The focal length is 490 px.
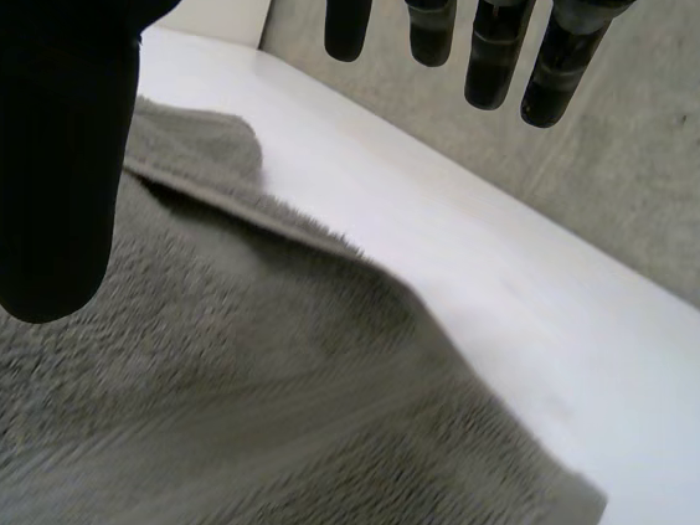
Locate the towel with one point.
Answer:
(188, 417)

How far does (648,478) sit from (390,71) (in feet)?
2.030

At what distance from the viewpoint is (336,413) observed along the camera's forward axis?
17.7cm

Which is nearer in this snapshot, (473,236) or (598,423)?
(598,423)

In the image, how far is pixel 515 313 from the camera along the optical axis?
31.9 centimetres

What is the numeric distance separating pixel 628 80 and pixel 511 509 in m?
0.500

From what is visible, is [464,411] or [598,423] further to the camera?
[598,423]

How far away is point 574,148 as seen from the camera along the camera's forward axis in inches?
21.94

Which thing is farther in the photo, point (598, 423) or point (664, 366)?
point (664, 366)

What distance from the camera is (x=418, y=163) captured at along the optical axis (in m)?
0.577

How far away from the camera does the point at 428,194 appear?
477 millimetres

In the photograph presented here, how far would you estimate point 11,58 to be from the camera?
62 mm

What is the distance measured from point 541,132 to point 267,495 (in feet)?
1.801

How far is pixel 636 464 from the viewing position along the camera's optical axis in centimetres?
22.9

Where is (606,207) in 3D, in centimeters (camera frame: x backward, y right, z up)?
(-54.4, 28.1, 6.0)

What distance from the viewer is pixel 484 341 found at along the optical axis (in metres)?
0.272

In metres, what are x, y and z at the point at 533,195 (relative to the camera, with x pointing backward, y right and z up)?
(-0.595, 0.220, 0.081)

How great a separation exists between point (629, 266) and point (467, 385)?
405mm
